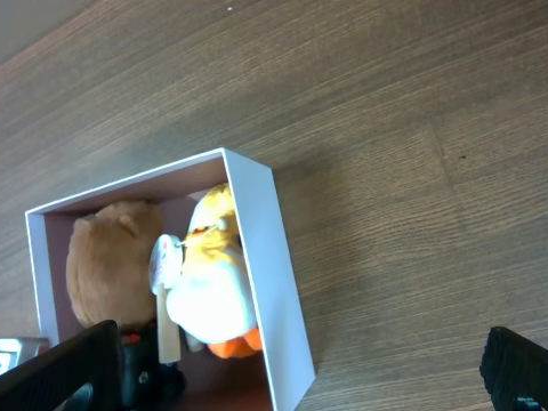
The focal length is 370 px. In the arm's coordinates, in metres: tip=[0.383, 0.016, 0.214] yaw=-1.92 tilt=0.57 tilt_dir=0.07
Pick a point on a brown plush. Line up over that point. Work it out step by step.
Brown plush: pixel (115, 234)
Spot straight below the gripper: (378, 268)
Offset right in the picture ≈ -0.202 m
Offset up in the picture ≈ 0.026 m
Picture right, in the arm's axes = (cos(yaw), sin(yaw)) = (cos(-1.92), sin(-1.92)) = (-0.342, -0.940)
Picture up, in the arm's axes = (-sin(yaw), cos(yaw)) = (0.940, -0.342)
Move = offset right × picture right + offset up × picture up = -0.202 × (-0.342, -0.940) + 0.026 × (0.940, -0.342) = (0.094, 0.181) m
New position = tip + move = (0.383, 0.016) + (0.094, 0.181) = (0.477, 0.197) m
Distance to move = √(0.094² + 0.181²) = 0.204 m
Lined up to begin with (within 0.02 m)? 0.204 ≥ 0.02, so no
